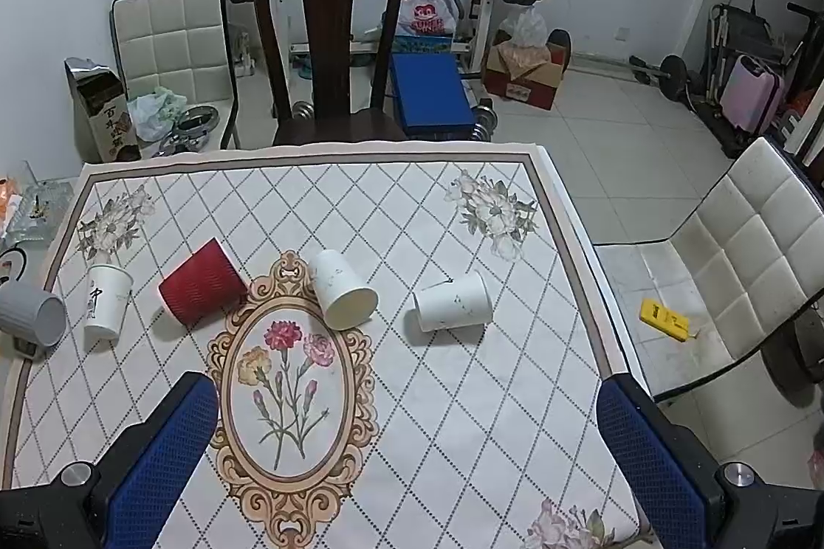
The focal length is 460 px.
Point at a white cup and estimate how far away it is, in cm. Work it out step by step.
Location: (346, 299)
Endpoints: (311, 264), (363, 321)
Size in pixels = sqrt((363 - 311)^2 + (321 - 264)^2) = 77 px
True size: about 9.7 cm
Distance from the camera = focal length * true size / size in pixels = 460 * 9.7 / 77 = 57.9 cm
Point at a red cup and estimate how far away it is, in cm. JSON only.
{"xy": [207, 282], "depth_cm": 53.1}
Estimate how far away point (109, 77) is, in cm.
100.6
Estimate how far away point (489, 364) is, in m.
0.56
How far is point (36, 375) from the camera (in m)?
0.47
